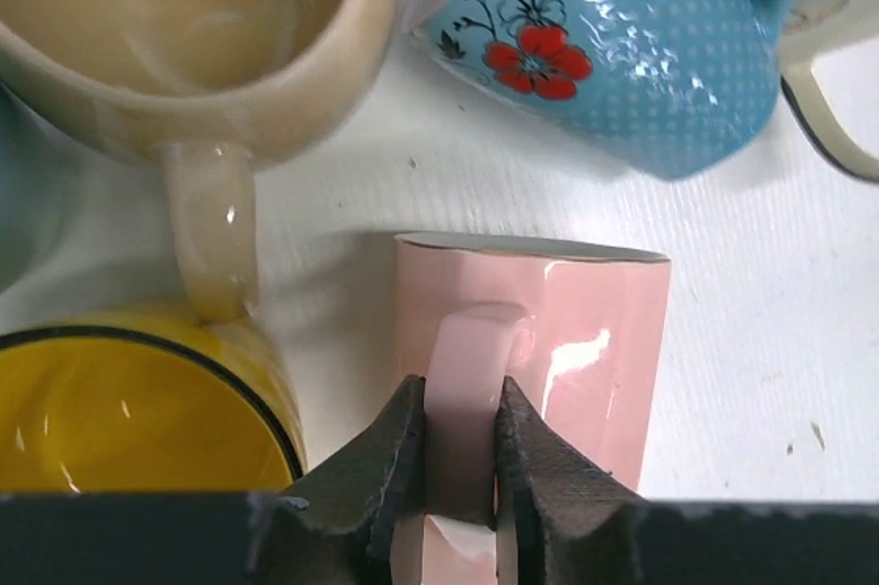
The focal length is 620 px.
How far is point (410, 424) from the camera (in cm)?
10.9
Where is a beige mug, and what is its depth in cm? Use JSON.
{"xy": [195, 54], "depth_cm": 19.1}
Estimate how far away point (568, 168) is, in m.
0.235
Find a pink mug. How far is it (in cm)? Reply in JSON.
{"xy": [562, 317], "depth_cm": 15.4}
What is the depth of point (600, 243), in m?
0.242
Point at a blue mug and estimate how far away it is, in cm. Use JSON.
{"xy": [628, 35], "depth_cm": 16.1}
